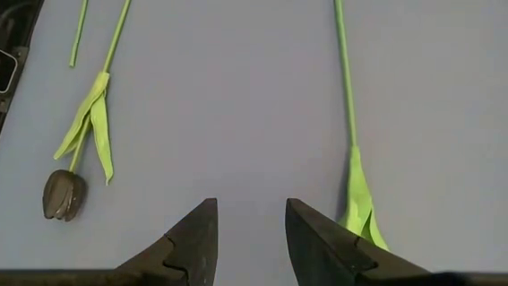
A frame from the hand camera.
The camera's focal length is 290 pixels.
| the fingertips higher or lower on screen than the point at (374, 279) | Higher. |
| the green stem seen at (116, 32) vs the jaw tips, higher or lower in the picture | Higher. |
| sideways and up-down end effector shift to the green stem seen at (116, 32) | Left: 12.6 cm and up: 7.8 cm. |
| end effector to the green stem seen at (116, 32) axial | 23.5 cm. |
